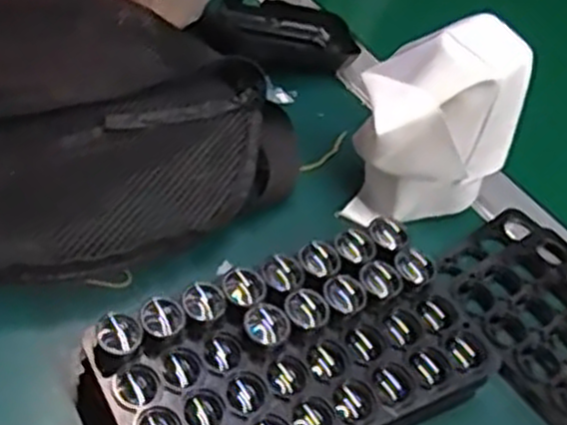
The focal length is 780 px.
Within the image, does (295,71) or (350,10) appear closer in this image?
(295,71)

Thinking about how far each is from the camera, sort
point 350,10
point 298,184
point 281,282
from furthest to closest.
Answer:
point 350,10 → point 298,184 → point 281,282

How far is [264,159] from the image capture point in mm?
501

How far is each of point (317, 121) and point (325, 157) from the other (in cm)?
3.5

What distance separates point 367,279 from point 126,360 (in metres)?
0.137

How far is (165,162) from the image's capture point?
0.476 metres

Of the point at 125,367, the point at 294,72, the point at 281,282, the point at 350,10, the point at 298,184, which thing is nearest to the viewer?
the point at 125,367

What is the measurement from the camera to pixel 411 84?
45.7 cm

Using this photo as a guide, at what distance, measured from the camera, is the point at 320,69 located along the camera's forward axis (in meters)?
0.599

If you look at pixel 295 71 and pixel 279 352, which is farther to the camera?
pixel 295 71

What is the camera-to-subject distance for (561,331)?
1.597 ft

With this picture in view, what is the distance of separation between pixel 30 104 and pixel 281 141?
165mm

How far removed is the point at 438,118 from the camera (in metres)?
0.455

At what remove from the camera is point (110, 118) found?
1.555ft

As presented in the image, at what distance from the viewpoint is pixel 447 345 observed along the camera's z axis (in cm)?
43.1

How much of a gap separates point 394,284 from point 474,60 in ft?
0.440

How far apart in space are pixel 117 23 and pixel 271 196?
0.163 metres

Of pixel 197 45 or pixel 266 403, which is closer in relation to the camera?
pixel 266 403

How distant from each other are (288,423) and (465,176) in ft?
0.627

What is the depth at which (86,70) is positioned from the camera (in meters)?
0.497

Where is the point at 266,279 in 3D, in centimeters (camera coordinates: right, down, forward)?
(-1.0, 3.5, 41.2)

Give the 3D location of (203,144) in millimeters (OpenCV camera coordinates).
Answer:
(-51, -43, 489)

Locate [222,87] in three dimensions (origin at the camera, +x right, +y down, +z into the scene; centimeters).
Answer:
(-4.1, -8.4, 51.6)
